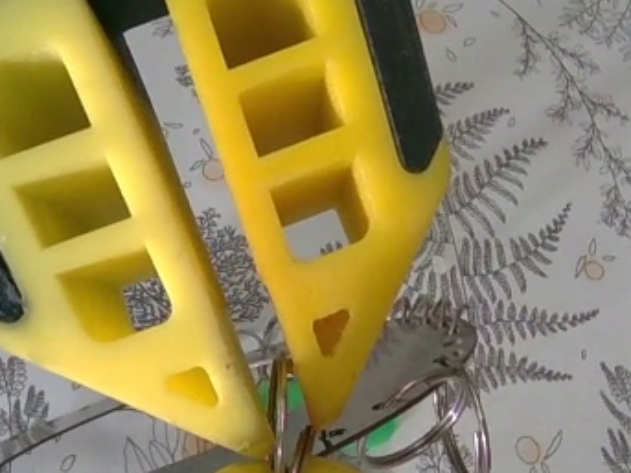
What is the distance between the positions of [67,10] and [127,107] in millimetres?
12

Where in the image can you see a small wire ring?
(280, 420)

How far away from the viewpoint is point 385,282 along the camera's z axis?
8.8cm

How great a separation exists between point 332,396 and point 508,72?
0.25 m

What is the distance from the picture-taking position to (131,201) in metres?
0.08

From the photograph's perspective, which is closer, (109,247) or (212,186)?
(109,247)

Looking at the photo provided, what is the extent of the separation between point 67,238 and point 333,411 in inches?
1.55

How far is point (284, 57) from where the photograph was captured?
8.0 centimetres

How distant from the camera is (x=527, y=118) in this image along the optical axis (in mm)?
297

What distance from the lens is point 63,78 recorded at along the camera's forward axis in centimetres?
8.1

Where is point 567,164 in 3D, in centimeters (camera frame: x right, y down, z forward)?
(9.9, -2.8, 28.8)

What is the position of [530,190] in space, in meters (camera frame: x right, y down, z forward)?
(0.082, -0.018, 0.281)

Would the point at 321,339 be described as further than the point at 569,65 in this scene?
No

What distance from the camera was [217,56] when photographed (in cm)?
7.8

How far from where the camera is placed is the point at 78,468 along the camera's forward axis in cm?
21.2

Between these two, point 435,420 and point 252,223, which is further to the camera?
point 435,420

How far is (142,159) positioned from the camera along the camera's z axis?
8.0cm

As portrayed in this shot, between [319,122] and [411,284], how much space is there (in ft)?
0.56
